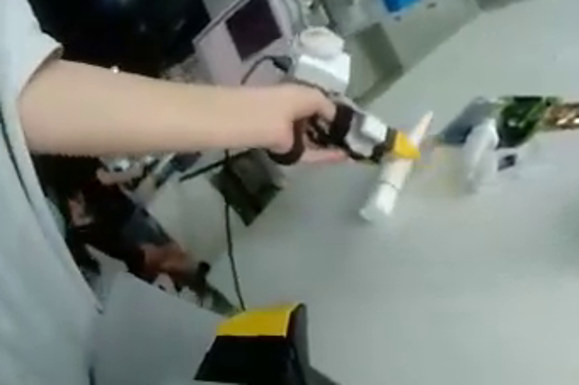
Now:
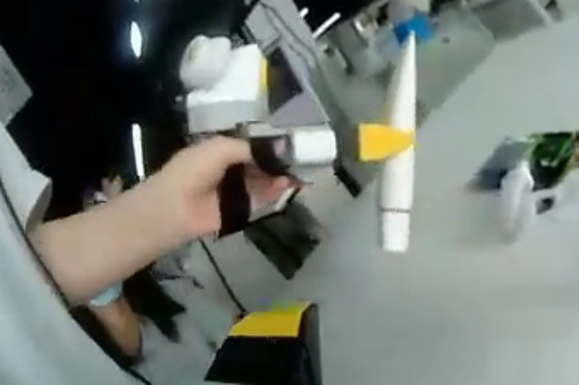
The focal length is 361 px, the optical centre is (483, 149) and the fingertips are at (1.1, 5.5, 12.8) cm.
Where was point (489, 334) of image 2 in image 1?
[446, 286]
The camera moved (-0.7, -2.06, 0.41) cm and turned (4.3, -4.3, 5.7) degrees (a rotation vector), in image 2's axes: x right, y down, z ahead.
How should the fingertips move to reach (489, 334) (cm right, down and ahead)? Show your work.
In image 1: (446, 286)
Lens distortion: too large to triangulate
Estimated depth ≈ 28.2 cm
Right of the camera ≈ 0.5 cm
Down from the camera ≈ 16.0 cm
Offset = (right, down, depth) - fingertips = (0.5, 16.0, 28.2) - (1.1, 5.5, 12.8) = (-0.6, 10.5, 15.4) cm
Is that point where the fingertips would close? no
